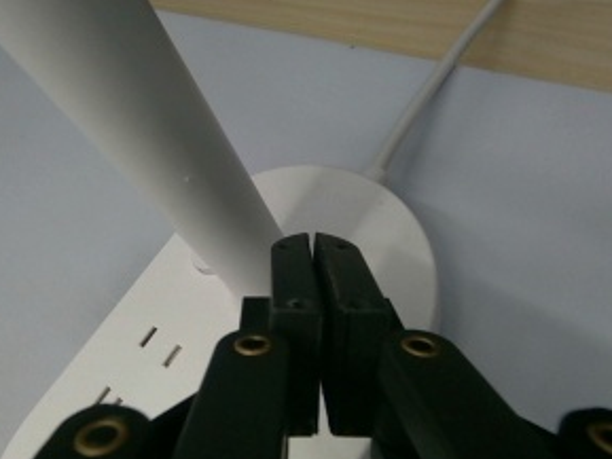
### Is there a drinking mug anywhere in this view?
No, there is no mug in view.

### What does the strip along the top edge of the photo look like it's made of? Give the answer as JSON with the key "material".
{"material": "wood"}

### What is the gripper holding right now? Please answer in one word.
Nothing

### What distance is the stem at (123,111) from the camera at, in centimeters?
7.2

